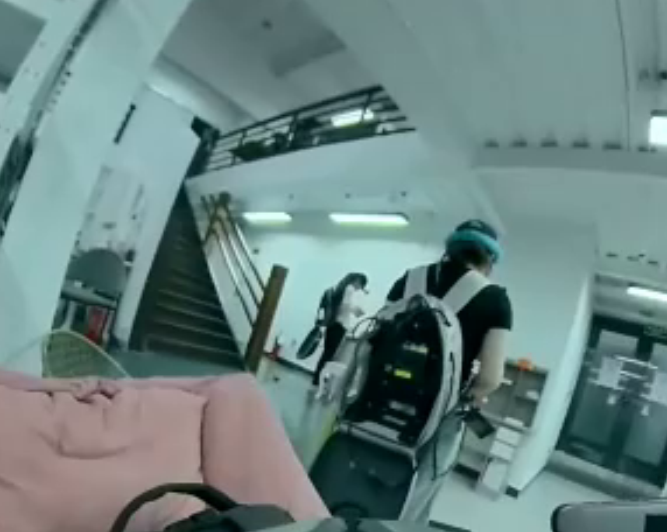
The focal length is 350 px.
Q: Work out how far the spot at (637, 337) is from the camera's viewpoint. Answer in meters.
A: 4.26m
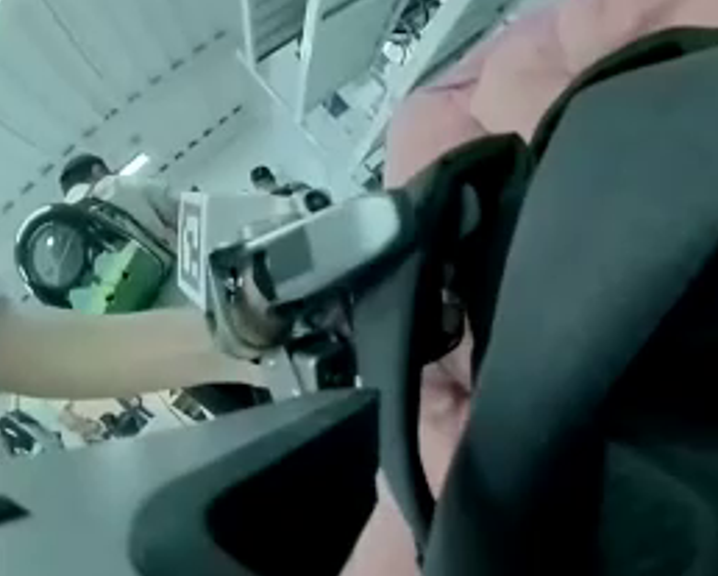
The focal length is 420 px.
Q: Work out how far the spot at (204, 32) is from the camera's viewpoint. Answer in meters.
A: 3.18m
